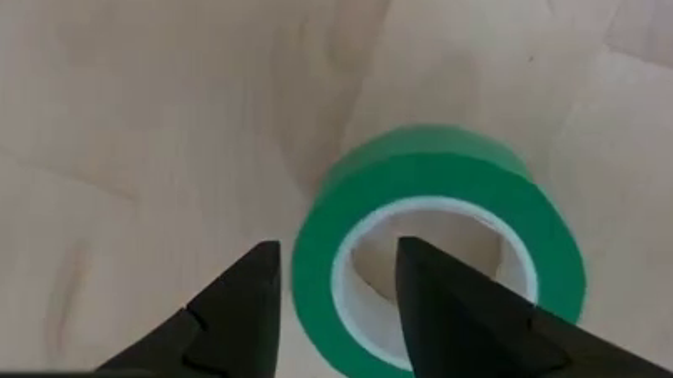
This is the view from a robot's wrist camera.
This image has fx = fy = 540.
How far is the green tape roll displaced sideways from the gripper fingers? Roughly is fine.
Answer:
2cm to the right
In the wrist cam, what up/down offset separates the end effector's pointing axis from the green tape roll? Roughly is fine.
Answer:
2cm up
